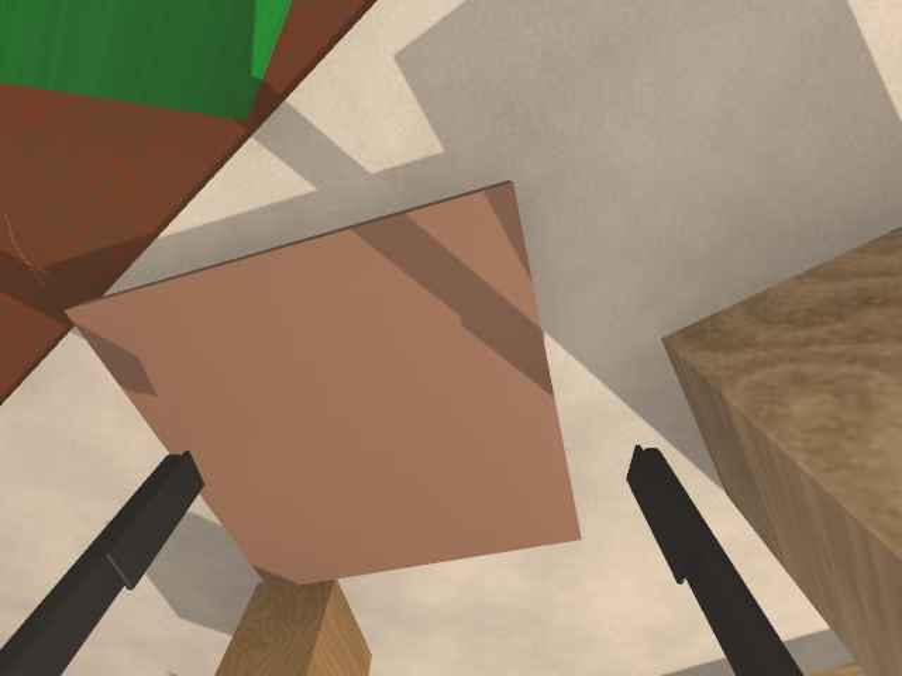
Input: From the fingertips, how would one move along the gripper's axes to arrive at the tile located at (x=357, y=392), in centimeters?
Output: 1.5 centimetres left, 0.9 centimetres up, 1.6 centimetres forward
Input: What direction, left or right, puts the gripper in line with the surface at (x=651, y=664)?
Output: right
Input: How far left or right should I steer the arm to line up with the surface at (x=539, y=469), in centimeters?
Output: 3.3 centimetres right
Input: What would it take, sideways and vertically, for the arm to point at the surface at (x=31, y=542), in centimeters?
Output: 14.0 centimetres left, 6.2 centimetres down
